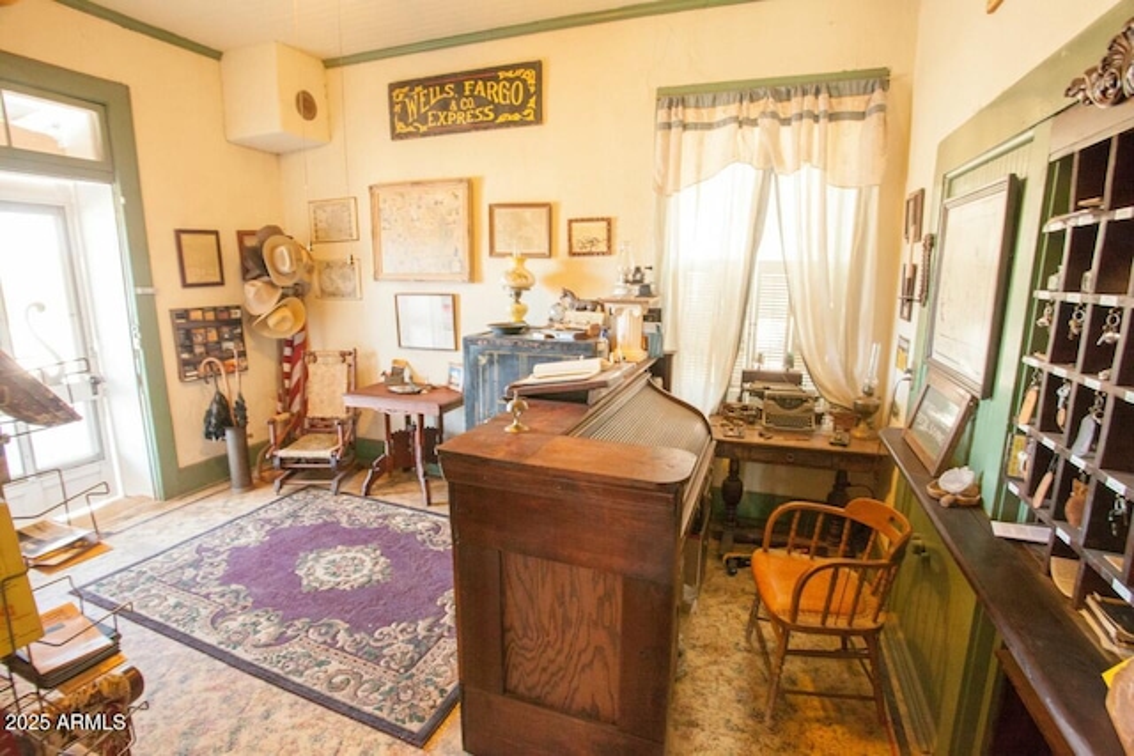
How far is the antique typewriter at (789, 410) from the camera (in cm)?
304.5
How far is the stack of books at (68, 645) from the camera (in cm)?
145.3
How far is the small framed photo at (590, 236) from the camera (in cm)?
357.6
